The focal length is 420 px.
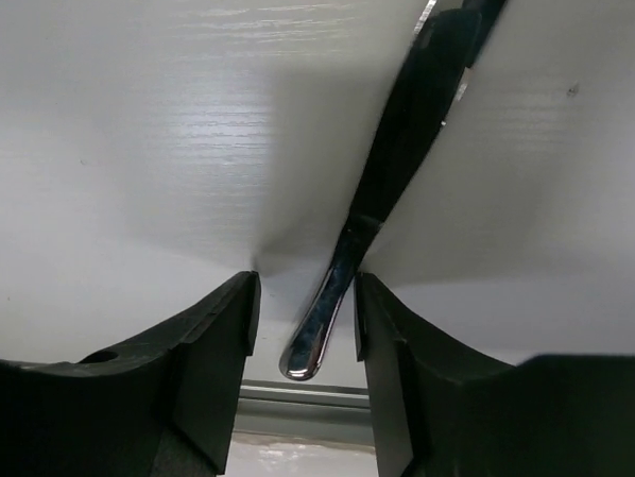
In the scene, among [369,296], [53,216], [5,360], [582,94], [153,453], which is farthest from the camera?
[5,360]

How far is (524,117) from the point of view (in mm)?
104

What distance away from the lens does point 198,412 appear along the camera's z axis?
90mm

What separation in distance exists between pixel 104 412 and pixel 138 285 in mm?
126

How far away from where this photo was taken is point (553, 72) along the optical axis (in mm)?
96

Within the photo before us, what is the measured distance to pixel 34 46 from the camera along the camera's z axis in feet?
0.37

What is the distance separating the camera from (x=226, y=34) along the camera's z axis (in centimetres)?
10.2

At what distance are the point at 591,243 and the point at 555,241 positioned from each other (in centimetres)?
1.0

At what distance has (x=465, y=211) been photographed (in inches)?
4.86

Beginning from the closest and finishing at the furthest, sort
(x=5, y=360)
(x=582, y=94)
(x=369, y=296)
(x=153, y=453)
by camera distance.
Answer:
1. (x=153, y=453)
2. (x=582, y=94)
3. (x=369, y=296)
4. (x=5, y=360)

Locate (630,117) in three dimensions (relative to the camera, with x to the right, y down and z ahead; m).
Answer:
(0.076, -0.030, 0.099)

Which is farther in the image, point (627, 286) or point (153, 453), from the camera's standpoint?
point (627, 286)

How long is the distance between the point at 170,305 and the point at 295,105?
106mm

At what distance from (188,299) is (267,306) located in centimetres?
3.3

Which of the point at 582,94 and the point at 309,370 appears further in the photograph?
the point at 309,370

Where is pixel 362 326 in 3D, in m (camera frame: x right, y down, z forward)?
(0.015, 0.029, 0.138)

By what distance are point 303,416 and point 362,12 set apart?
7.55 inches

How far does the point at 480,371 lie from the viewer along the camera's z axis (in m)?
0.07

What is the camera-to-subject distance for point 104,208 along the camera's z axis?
14.6 cm

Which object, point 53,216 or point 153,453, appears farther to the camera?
point 53,216

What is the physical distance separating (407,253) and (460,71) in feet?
0.20

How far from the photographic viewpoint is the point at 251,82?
109 millimetres

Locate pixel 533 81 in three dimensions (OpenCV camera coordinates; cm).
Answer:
(5.2, -3.8, 9.8)
